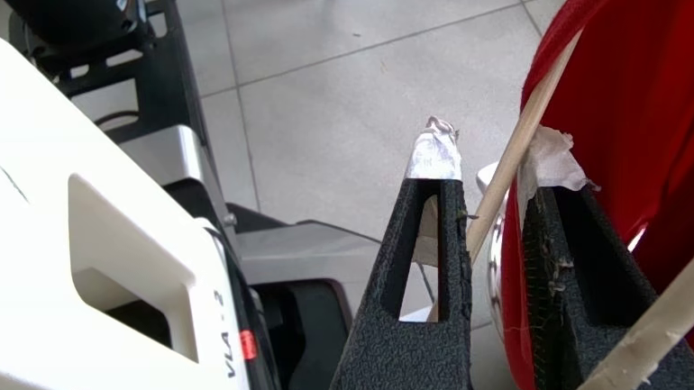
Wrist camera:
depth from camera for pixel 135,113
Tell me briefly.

From where the picture was taken, pixel 135,113 is about 53.1 cm away.

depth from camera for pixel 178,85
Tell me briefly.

From where the picture was taken, pixel 178,85 is about 52.7 cm away.

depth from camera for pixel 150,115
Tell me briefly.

From where the picture was taken, pixel 150,115 is about 51.8 cm away.

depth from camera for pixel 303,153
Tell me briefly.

From where the picture was taken, pixel 303,153 is about 112.2 cm away.

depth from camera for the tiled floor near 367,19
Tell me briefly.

From where the picture was taken, the tiled floor near 367,19 is about 126.1 cm away.

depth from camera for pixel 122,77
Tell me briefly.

From where the picture was taken, pixel 122,77 is about 54.9 cm away.

